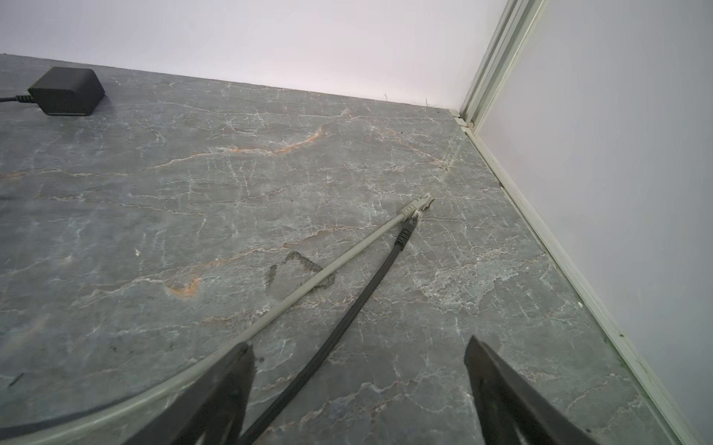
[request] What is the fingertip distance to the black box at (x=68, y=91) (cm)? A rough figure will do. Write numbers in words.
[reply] Thirty-six centimetres
